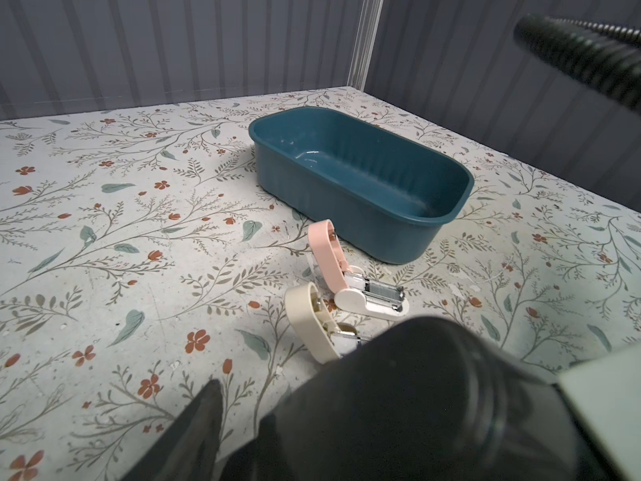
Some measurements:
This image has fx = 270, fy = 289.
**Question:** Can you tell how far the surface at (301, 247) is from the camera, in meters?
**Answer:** 0.277

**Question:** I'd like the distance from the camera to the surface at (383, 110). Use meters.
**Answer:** 0.661

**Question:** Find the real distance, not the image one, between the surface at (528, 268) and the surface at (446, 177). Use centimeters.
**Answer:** 13.3

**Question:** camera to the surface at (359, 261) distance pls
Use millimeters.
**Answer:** 276

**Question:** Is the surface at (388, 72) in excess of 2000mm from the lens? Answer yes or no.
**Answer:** no

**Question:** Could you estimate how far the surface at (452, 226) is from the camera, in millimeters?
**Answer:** 349

